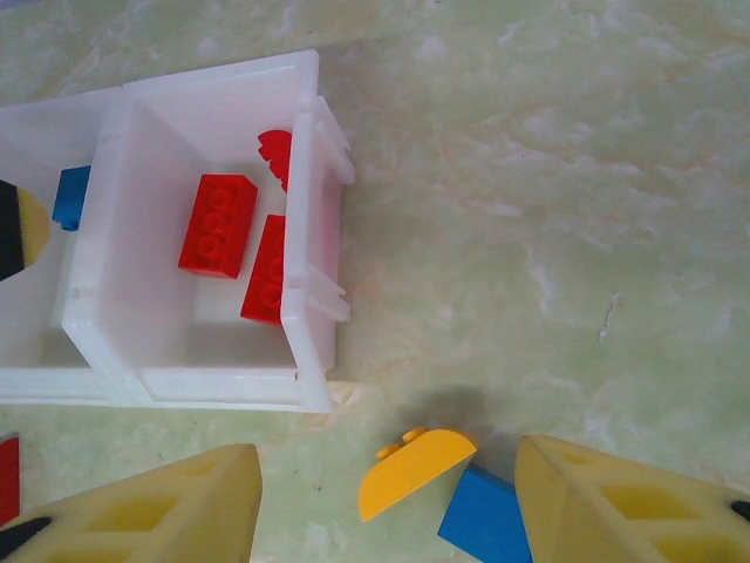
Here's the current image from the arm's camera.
Operator: On a slide of this picture viewed from its reverse side, which way from the yellow lego near (407, 466) is the red lego near (215, 245), right or left?
Robot: Right
Operator: To find the red lego near (215, 245) in the image after spotting the blue lego near (483, 522), should I look right or left?
Robot: Left
